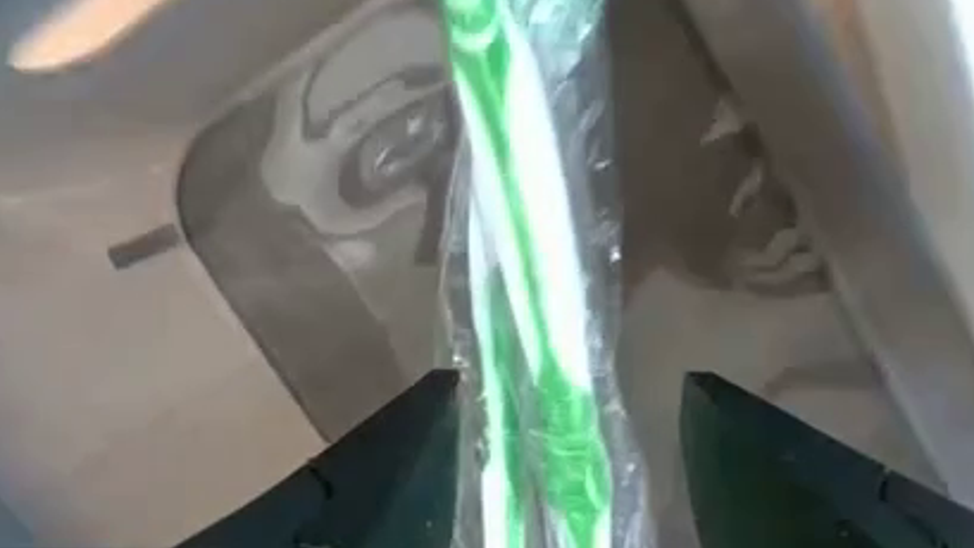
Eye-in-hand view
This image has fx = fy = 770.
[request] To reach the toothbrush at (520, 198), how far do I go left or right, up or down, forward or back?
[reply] left by 7 mm, then up by 24 mm, then forward by 21 mm
